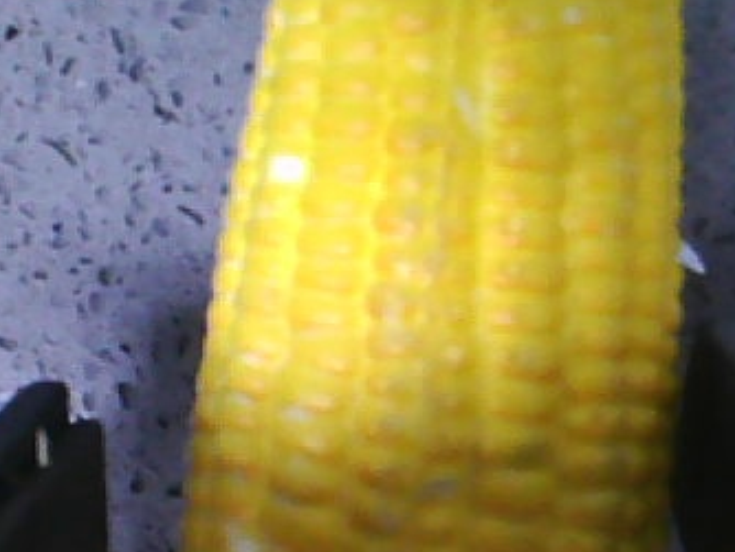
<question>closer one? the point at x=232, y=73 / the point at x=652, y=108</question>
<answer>point at x=652, y=108</answer>
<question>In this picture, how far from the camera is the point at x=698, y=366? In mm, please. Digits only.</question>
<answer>117</answer>
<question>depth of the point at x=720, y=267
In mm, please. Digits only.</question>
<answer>148</answer>
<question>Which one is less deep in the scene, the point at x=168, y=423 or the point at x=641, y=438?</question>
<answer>point at x=641, y=438</answer>
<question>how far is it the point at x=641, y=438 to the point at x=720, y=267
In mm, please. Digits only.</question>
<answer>49</answer>
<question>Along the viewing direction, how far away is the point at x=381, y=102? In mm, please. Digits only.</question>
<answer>105</answer>
